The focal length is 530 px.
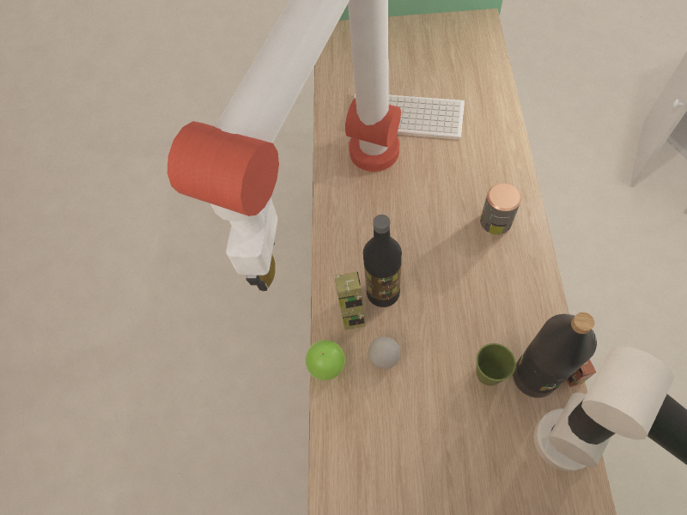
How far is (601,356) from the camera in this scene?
6.013 feet

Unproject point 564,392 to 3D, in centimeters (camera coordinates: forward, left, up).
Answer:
(105.8, -44.5, -27.2)

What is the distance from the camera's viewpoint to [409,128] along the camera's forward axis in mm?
1391

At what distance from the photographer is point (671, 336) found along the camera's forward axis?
1.848m

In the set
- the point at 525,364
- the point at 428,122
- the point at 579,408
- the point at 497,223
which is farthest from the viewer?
the point at 428,122

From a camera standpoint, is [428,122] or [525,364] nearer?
[525,364]

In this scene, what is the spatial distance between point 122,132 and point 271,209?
6.494 feet

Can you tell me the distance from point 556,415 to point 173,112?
2.209 metres

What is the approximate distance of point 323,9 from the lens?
0.756m

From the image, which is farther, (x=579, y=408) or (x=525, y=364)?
(x=525, y=364)

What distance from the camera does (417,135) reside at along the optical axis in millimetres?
1392

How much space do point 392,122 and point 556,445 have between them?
76.4cm

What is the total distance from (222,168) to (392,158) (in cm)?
75.5

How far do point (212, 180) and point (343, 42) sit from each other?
3.624 ft

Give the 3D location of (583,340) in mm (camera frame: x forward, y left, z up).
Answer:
(824, -377, -130)

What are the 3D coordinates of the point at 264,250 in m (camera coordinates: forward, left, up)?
(0.803, 0.122, 0.011)

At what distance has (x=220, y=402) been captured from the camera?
73.14 inches

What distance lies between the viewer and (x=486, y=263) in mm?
1206

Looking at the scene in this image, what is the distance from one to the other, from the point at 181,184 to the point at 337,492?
66.4cm

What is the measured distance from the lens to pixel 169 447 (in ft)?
5.901

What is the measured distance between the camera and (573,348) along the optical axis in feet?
2.737

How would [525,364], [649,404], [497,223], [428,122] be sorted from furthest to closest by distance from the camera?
[428,122] > [497,223] > [525,364] > [649,404]
